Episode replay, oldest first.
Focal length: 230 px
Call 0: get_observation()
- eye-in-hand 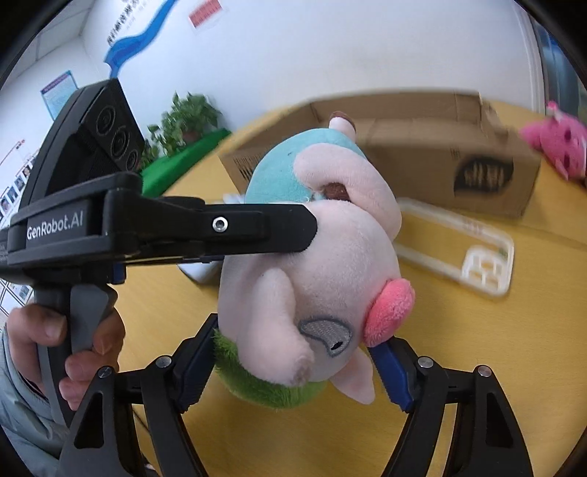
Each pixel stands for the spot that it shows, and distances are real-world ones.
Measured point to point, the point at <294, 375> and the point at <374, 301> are 4.3cm apart.
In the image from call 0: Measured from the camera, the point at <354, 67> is 67.9cm away.
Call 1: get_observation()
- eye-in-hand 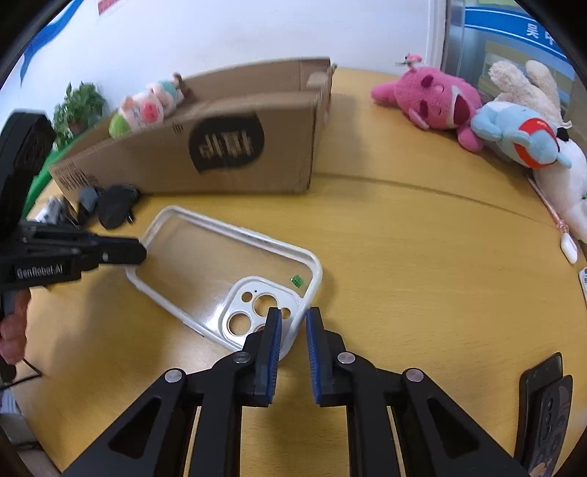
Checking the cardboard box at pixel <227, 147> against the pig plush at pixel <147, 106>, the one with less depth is the cardboard box.
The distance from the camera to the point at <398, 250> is 16.1cm.
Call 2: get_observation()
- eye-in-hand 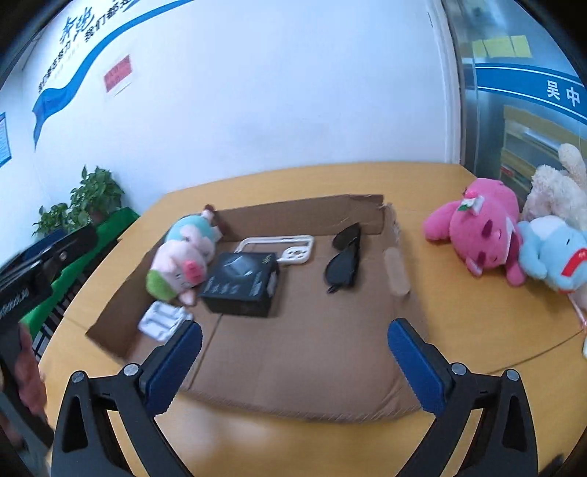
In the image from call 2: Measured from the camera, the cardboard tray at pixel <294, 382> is 23.4cm away.
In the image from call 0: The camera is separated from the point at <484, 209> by 16.7cm.
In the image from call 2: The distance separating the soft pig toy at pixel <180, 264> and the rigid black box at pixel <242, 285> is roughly 11.7cm.
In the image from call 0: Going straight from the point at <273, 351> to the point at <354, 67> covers 105.5cm.
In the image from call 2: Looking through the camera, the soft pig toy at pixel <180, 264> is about 33.5cm away.
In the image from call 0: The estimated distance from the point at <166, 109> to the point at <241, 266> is 187.5cm.
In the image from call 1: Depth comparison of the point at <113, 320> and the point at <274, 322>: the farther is the point at <113, 320>.
